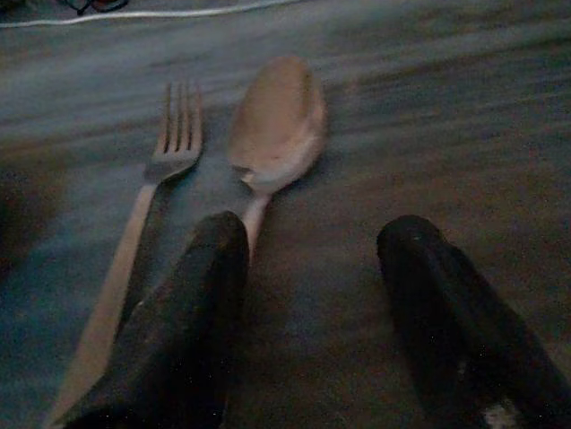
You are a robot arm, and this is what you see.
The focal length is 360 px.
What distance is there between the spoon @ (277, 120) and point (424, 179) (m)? 0.058
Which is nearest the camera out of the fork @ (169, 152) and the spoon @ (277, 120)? spoon
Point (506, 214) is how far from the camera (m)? 0.113
